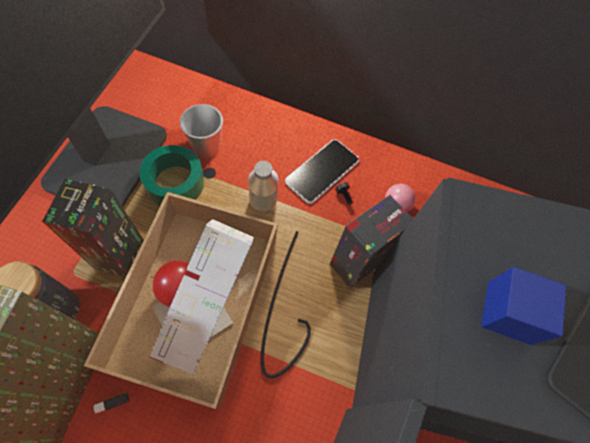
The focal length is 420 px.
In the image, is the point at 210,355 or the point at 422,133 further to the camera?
the point at 422,133

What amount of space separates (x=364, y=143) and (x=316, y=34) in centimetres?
23.6

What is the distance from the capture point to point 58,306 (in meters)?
0.639

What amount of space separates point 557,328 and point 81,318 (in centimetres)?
67.7

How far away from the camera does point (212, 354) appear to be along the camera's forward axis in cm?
69.2

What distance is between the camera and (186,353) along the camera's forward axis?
598mm

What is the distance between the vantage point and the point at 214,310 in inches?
23.42

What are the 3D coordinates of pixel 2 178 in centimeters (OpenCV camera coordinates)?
(-41.8, -6.1, 59.7)

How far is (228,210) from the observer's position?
28.56 inches

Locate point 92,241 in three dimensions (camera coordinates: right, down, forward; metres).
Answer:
(-0.285, 0.028, 0.591)

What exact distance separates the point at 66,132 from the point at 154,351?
387 millimetres

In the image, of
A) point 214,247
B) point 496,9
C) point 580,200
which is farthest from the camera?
point 580,200

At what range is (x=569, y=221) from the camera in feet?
1.535

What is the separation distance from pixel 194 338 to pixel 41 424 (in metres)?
0.222

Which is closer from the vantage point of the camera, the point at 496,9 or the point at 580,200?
the point at 496,9

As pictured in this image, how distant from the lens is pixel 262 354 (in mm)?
694

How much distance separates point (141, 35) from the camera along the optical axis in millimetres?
795

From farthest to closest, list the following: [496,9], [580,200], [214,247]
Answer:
[580,200]
[496,9]
[214,247]

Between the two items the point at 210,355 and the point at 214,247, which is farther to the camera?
the point at 210,355

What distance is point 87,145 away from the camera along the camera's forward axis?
0.771 metres

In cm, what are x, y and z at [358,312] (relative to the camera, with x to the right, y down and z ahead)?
(11.0, 15.9, 74.3)

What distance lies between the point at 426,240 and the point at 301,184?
1.267 ft
